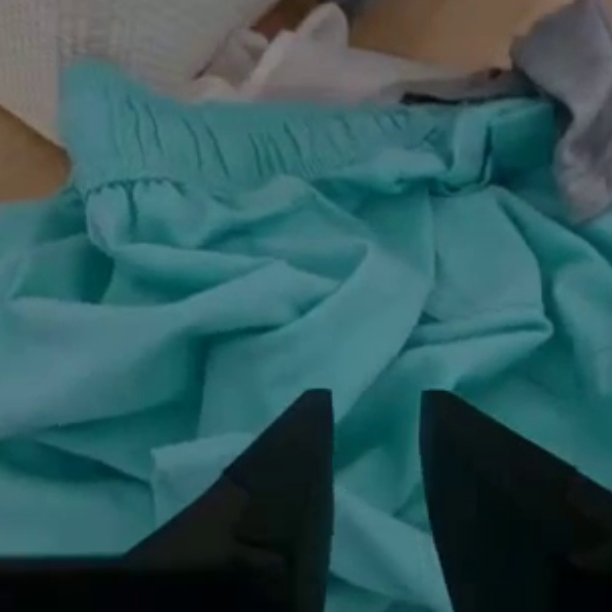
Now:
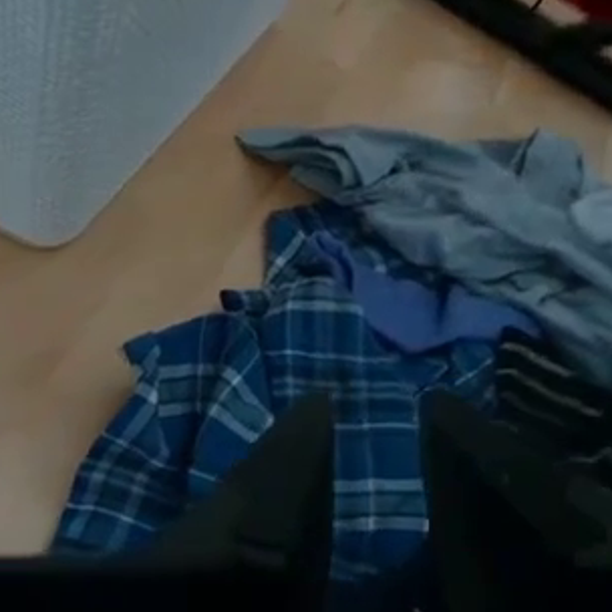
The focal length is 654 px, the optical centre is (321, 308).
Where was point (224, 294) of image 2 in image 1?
hidden
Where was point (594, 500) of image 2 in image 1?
on the gripper
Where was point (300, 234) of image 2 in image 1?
hidden
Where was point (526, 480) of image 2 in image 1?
on the gripper
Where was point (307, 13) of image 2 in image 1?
out of view
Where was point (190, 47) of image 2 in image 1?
out of view
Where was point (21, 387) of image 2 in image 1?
hidden
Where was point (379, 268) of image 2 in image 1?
hidden
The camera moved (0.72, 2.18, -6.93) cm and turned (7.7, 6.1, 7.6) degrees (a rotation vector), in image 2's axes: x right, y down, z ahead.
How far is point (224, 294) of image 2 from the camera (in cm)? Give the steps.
Same point in image 1: hidden, so can't triangulate
Depth ≈ 37.6 cm
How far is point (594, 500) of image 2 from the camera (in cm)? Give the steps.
Same point in image 1: it moves with the camera, so can't triangulate
Depth ≈ 6.8 cm
